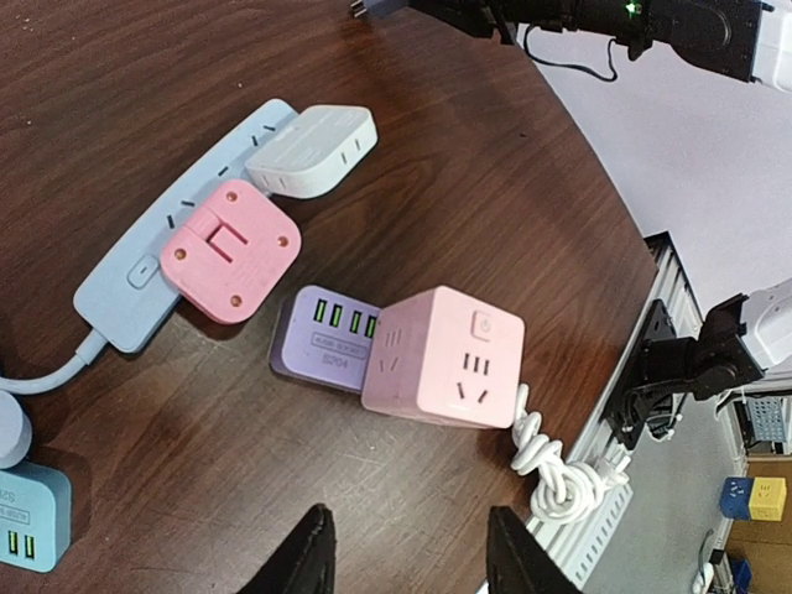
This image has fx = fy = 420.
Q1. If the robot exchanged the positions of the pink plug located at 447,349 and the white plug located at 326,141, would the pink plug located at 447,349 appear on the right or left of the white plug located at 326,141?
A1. Left.

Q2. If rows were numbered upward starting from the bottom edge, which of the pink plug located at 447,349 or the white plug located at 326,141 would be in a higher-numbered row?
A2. The white plug.

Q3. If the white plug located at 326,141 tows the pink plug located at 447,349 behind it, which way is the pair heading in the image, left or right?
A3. Left.

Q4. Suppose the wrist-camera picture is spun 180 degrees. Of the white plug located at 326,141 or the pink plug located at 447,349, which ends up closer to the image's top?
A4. The pink plug.

